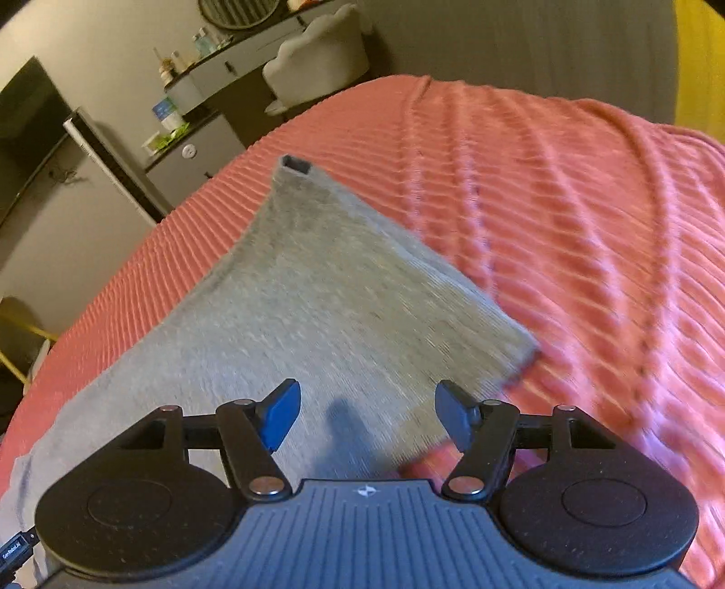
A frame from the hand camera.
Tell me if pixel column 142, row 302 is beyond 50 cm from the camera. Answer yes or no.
No
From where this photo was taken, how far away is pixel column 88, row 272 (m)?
Roughly 1.430 m
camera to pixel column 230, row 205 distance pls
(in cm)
Roughly 42.2 cm
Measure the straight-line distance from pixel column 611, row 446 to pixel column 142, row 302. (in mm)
Roughly 478 mm
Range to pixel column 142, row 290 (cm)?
Roughly 39.9 cm
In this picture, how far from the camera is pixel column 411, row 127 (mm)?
Roughly 356 mm
